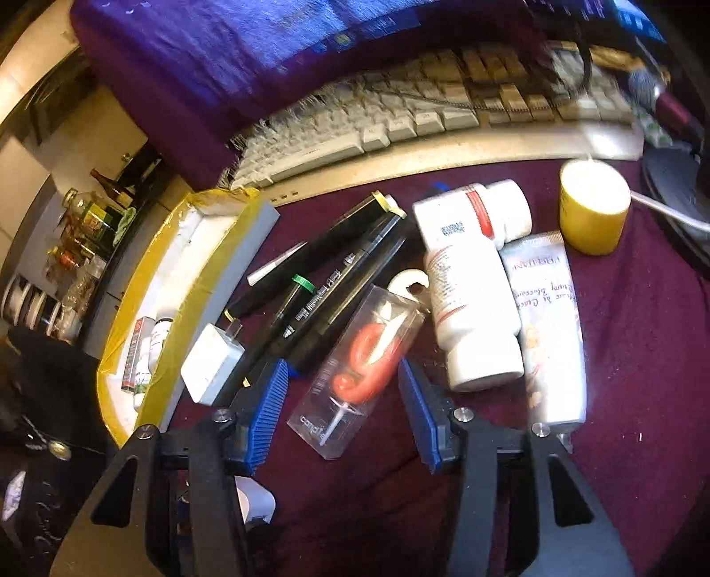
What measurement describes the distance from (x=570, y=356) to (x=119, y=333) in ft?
1.452

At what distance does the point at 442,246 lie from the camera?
0.365ft

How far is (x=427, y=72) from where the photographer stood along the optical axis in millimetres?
186

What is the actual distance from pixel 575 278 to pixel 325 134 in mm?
241

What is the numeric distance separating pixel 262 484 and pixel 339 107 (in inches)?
12.90

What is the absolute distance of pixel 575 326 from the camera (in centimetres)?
7.8

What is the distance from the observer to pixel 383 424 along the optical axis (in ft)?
0.381

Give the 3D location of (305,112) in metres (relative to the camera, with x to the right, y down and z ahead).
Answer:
(-0.041, -0.206, 0.263)

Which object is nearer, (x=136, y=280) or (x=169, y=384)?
(x=169, y=384)

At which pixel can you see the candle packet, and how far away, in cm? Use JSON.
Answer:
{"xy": [355, 368], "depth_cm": 12.2}

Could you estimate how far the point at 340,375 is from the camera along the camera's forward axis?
125 millimetres

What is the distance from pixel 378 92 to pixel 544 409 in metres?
0.277

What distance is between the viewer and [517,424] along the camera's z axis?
8.5 centimetres

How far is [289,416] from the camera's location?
5.64 inches

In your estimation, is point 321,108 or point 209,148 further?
point 209,148

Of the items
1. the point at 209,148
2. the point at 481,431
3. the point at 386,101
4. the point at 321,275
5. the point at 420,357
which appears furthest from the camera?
the point at 209,148

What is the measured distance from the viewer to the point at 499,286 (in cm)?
9.3

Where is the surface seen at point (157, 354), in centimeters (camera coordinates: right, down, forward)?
(-15.9, 5.4, 19.3)
